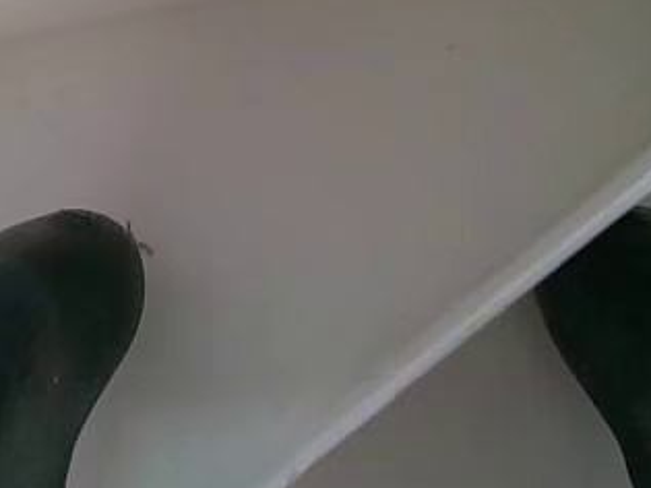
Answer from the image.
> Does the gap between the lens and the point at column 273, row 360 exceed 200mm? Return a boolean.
False
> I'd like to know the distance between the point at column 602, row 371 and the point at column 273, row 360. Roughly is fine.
Roughly 38mm.
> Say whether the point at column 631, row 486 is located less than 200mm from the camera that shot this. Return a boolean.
True
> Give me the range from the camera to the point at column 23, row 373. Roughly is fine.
Roughly 67mm.
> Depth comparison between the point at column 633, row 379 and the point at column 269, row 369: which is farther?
The point at column 269, row 369.
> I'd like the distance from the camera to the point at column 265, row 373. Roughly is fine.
Roughly 102mm.
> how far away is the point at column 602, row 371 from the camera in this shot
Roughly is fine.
Roughly 85mm.
